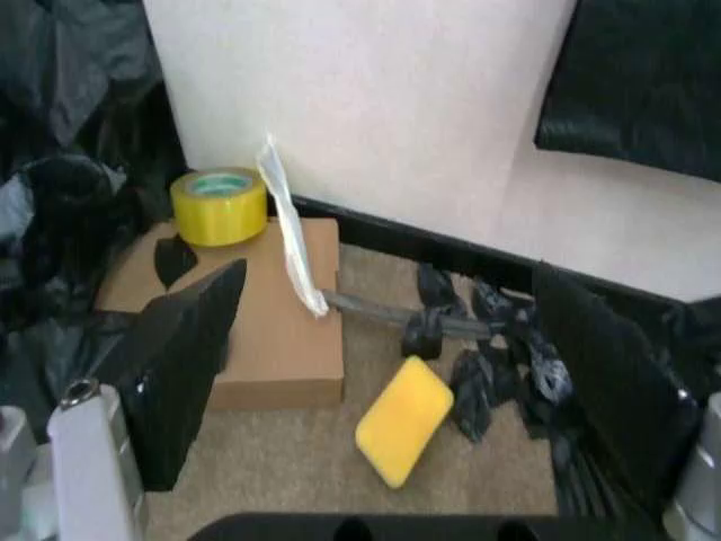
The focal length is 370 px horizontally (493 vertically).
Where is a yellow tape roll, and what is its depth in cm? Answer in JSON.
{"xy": [219, 203], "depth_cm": 44.9}
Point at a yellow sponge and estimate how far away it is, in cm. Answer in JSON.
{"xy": [394, 433], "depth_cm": 41.8}
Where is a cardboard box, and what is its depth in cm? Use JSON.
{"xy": [284, 352], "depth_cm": 42.5}
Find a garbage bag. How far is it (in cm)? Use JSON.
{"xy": [634, 87], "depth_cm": 33.5}
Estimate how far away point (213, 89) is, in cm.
47.7
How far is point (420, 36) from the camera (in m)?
0.386
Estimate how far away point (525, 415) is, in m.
0.472
